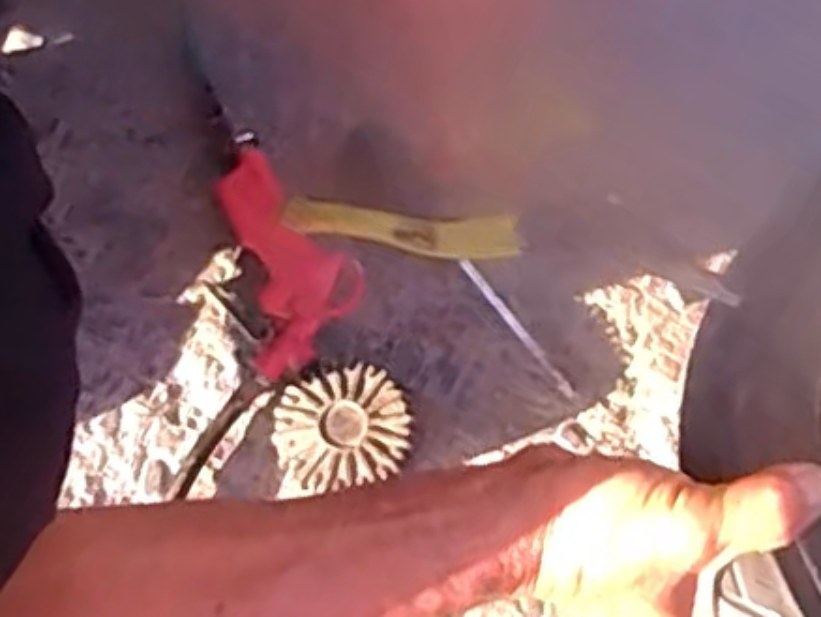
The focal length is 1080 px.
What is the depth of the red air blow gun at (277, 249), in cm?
60.0
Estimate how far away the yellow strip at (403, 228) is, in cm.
42.9
